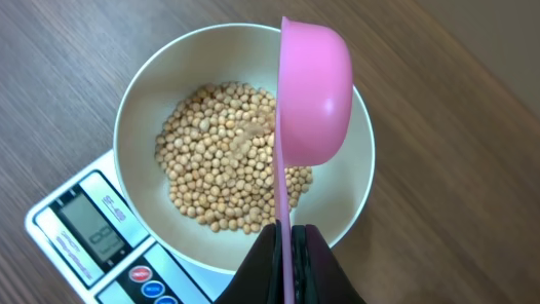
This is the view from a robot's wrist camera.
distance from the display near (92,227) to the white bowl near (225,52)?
around 162 mm

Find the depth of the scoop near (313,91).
around 116 mm

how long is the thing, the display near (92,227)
around 50 mm

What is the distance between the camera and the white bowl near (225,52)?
around 253 mm

